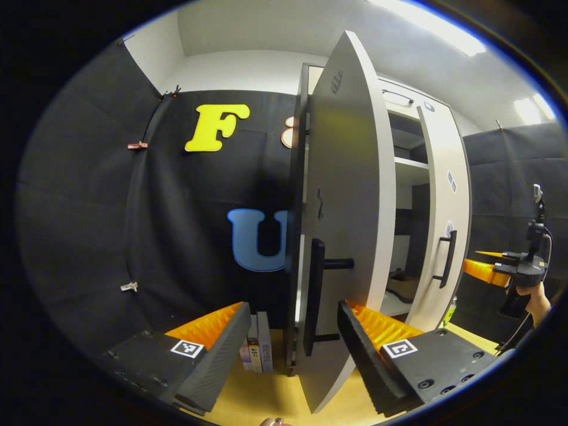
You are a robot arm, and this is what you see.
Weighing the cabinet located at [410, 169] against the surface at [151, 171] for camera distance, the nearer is the cabinet located at [410, 169].
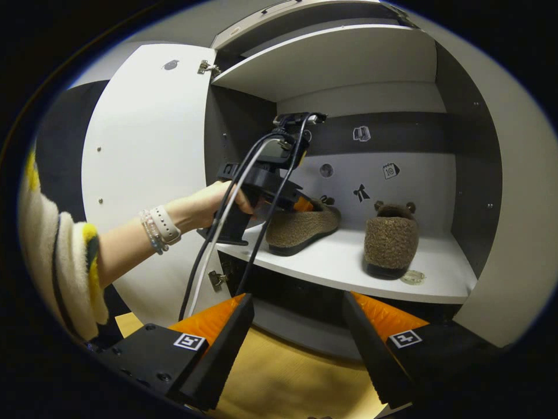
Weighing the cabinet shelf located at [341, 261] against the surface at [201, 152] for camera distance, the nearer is the cabinet shelf located at [341, 261].
